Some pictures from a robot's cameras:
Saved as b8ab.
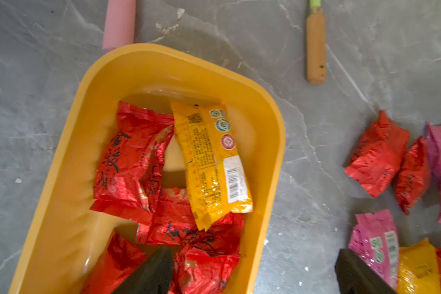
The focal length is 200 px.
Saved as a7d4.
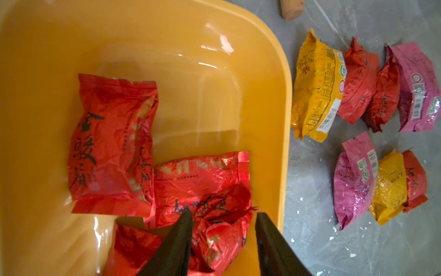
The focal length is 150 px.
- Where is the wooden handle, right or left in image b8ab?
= right
